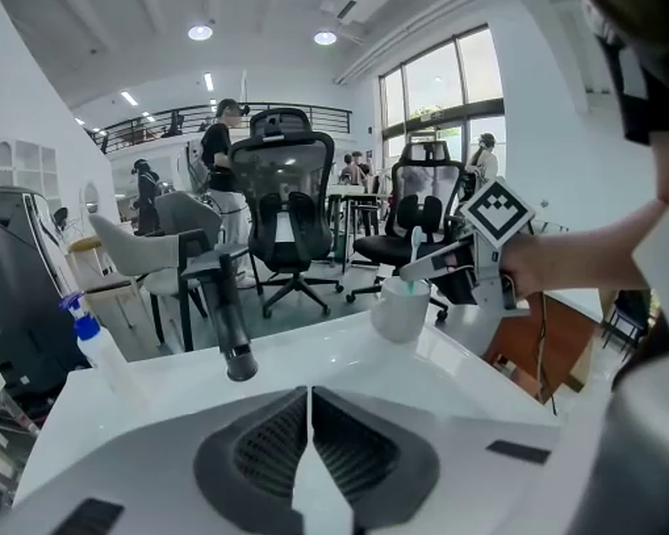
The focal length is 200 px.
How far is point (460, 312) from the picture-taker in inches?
52.75

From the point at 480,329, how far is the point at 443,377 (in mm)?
1225

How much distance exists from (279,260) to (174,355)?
2.729 feet

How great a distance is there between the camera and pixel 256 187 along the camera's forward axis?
966 millimetres

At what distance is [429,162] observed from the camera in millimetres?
1306

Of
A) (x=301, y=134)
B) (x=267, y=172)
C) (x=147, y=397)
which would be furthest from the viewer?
(x=267, y=172)

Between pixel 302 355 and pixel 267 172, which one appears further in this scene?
pixel 267 172

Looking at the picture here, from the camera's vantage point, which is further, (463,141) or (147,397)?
(463,141)

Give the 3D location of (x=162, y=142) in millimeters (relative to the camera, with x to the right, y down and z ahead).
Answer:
(-4306, -3458, 3653)

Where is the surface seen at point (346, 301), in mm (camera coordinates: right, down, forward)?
(89, 248, 1435)

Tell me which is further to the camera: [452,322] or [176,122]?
[176,122]

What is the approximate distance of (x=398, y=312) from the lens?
1.011ft

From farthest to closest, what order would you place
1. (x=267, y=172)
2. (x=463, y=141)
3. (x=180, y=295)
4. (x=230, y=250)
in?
(x=463, y=141) > (x=230, y=250) > (x=267, y=172) > (x=180, y=295)

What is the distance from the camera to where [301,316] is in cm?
124.0

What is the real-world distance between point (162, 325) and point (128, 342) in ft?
0.858

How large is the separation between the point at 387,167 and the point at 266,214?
5144mm

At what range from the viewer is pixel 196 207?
83.7 centimetres

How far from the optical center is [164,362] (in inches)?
9.14

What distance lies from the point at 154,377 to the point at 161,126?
6903mm

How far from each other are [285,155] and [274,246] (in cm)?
46.0

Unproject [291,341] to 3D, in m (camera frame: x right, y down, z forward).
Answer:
(-0.074, 0.129, 0.325)

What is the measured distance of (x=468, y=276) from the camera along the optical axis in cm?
26.5

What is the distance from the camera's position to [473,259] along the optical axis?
246 mm
